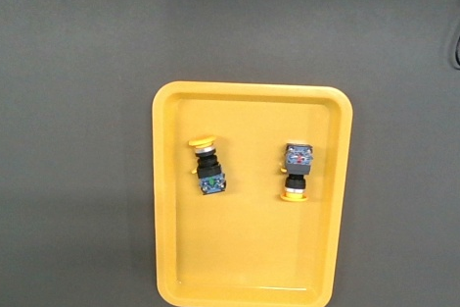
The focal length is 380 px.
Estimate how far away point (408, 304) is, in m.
0.60
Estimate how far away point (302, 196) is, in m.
0.54
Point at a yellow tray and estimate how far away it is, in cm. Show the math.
Location: (240, 247)
Edge pixels: (155, 193), (341, 201)
Apparent size = sqrt((341 - 155)^2 + (201 - 193)^2) = 186 px
Physical size: about 26.4 cm
Distance from the camera = focal length * physical size / apparent size = 380 * 26.4 / 186 = 53.9 cm
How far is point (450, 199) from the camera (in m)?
0.55
